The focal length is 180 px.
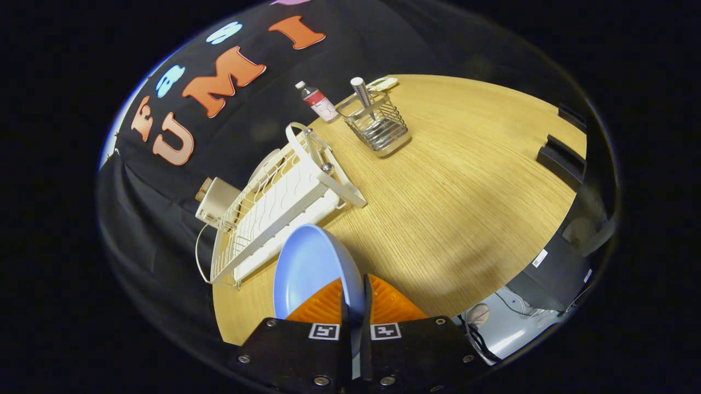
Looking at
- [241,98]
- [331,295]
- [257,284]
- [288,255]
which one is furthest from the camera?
[241,98]

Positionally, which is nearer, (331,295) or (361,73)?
(331,295)

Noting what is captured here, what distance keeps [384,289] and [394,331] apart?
5.4 cm

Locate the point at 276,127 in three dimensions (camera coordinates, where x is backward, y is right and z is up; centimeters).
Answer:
(-64.9, -33.6, 38.1)

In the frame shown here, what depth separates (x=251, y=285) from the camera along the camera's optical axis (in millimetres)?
306

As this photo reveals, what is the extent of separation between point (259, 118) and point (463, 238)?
813 millimetres

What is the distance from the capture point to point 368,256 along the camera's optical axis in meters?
0.204

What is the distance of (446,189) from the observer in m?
0.202

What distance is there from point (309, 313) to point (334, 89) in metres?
0.814

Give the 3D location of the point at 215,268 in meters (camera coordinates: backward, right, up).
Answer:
(-0.282, -0.309, -0.164)

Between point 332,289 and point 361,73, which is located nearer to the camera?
point 332,289

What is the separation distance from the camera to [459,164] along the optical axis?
0.686 ft

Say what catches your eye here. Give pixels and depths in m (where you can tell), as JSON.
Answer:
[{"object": "small bottle", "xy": [317, 102], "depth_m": 0.428}, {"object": "plate", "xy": [312, 268]}, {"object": "spoon", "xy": [362, 93]}, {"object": "bench", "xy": [454, 208], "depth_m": 0.181}, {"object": "dish rack", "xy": [279, 208]}, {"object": "basket", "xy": [378, 123]}]

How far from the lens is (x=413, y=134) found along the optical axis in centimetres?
29.2

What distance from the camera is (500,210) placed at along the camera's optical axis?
0.465 ft

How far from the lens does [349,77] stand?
0.572m

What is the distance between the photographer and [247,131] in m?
0.611

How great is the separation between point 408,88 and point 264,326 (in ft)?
2.151
